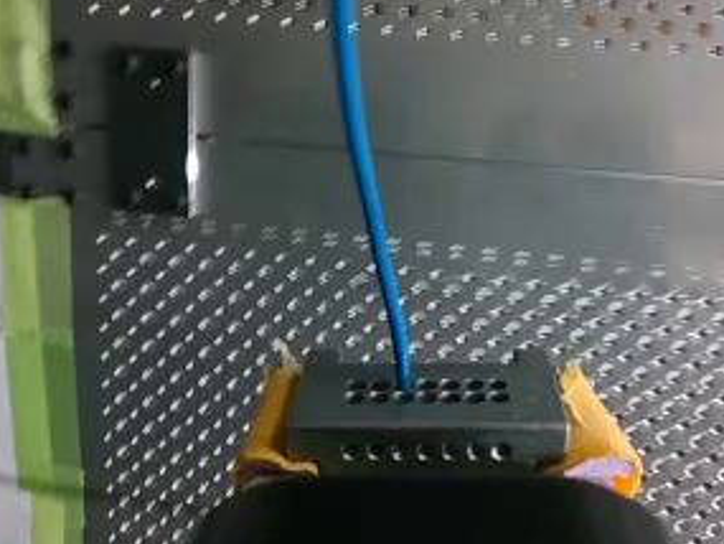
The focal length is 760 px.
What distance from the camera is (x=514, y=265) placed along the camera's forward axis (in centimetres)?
45.9

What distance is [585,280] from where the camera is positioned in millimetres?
452

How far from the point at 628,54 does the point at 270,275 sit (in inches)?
9.89

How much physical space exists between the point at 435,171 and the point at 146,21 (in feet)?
0.64

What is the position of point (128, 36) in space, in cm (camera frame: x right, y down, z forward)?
(-13.9, -14.0, 47.3)

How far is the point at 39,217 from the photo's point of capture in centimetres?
51.7

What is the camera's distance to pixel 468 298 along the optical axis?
46.9 cm

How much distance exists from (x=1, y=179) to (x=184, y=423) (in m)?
0.20

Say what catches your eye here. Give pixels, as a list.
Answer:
- cable (364, 166)
- black connector (428, 405)

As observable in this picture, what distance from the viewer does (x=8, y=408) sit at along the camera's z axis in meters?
0.56

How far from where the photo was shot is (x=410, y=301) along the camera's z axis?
0.48 m

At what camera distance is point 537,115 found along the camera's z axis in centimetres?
43.4

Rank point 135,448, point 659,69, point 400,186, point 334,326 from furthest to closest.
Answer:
point 135,448, point 334,326, point 400,186, point 659,69

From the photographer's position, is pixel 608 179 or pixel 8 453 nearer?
pixel 608 179

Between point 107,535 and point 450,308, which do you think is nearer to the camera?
point 450,308

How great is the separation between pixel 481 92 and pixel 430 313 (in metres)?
0.14

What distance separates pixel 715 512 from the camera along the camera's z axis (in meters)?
0.47

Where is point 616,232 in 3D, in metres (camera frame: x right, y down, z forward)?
(0.149, -0.023, 0.441)
